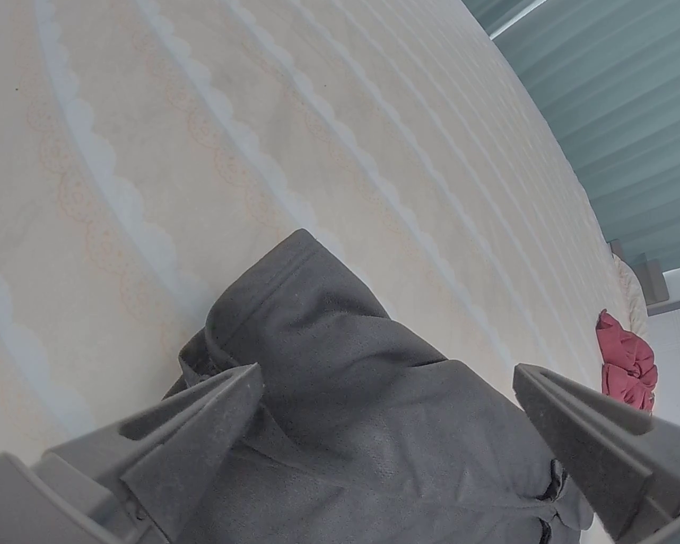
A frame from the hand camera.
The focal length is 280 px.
Which object has the greater depth, point (525,240) or point (401,350)? Return JSON. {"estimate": "point (525,240)"}
Which object has the greater depth, point (500,465) or point (220,157)? Return JSON. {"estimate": "point (500,465)"}
Which object has the greater depth, point (416,470) or point (631,190)? Return JSON. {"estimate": "point (631,190)"}
